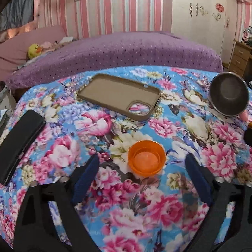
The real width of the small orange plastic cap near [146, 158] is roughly 0.040 metres.
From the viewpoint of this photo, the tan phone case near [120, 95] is 0.196 metres away.
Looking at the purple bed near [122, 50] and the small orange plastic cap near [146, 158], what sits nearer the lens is the small orange plastic cap.
